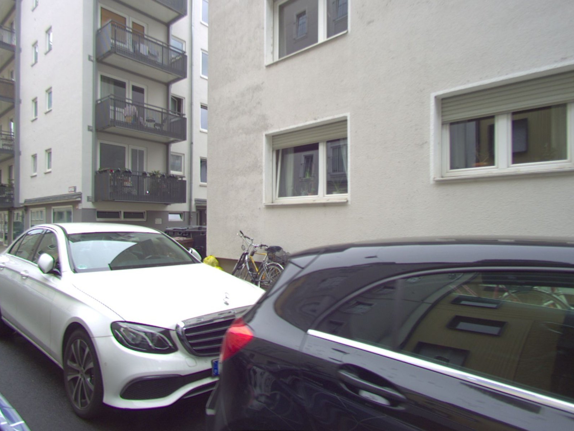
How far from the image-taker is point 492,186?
186 inches

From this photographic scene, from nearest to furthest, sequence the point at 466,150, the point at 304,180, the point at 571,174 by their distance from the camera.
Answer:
the point at 571,174 < the point at 466,150 < the point at 304,180

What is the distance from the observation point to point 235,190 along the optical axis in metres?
7.94

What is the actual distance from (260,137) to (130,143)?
10.1 metres

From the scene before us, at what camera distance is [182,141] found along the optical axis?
626 inches

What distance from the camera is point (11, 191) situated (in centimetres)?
1937

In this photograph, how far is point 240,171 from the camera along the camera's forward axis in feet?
25.7

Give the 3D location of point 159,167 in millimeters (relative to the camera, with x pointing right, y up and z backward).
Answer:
(-5976, 2180, -16424)

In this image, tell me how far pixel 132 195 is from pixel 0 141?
540 inches

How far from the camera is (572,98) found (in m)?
4.41

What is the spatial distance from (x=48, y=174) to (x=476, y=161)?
1747 centimetres

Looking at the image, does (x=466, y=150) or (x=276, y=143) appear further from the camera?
(x=276, y=143)

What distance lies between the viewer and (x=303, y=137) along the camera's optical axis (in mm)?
6954

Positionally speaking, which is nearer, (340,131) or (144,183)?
(340,131)

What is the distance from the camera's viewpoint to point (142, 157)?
15809 mm

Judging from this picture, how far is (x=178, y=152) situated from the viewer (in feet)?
56.5

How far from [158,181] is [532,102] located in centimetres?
1442

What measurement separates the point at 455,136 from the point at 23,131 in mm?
21467

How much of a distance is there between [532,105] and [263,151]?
14.8ft

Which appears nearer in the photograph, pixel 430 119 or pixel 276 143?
pixel 430 119

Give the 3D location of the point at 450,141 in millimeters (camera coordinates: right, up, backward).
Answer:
(2377, 1047, -5326)

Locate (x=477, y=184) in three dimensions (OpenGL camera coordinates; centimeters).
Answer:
(252, 40, -486)

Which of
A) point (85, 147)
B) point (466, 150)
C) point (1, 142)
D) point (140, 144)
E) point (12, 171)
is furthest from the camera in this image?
point (12, 171)
